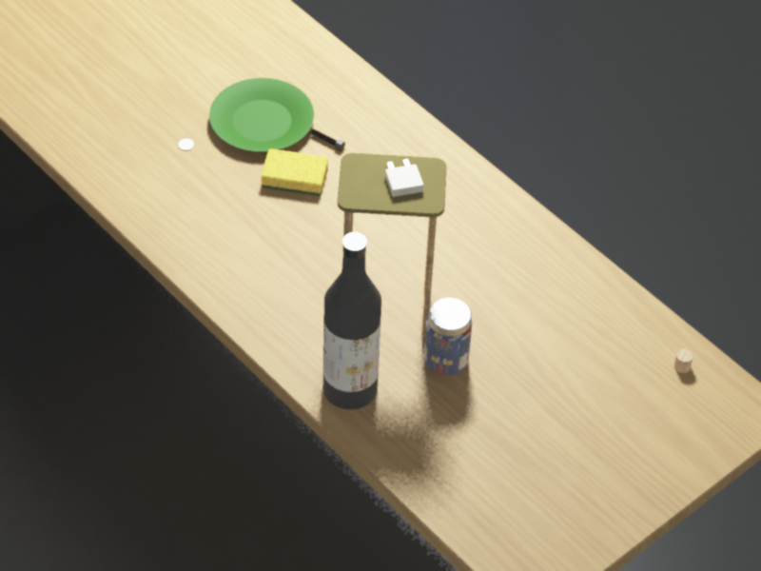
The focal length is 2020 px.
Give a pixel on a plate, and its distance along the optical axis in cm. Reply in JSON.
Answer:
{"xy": [262, 114], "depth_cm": 312.3}

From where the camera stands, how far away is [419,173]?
2674 mm

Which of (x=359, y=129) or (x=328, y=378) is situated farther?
(x=359, y=129)

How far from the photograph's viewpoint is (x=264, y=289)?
2.897 meters

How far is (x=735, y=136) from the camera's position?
13.140 feet

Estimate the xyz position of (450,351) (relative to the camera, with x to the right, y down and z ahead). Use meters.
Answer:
(0.095, 0.090, 2.758)

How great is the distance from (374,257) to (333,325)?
322 millimetres

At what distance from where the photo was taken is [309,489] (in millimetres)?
3422

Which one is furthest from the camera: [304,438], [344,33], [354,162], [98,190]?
[344,33]

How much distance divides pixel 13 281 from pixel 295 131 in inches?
33.39

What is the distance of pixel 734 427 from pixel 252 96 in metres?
0.922

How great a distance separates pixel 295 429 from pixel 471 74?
96.0cm

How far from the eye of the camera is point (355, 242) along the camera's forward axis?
100.69 inches

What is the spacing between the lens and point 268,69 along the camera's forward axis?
10.482 ft

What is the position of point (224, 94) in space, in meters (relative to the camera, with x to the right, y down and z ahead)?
(-0.242, -0.295, 3.132)

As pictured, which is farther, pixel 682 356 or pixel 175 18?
pixel 175 18

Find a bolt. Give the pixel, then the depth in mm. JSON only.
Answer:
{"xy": [332, 141], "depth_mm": 3080}

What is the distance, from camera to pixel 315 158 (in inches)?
119.44

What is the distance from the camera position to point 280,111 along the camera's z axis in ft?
10.265
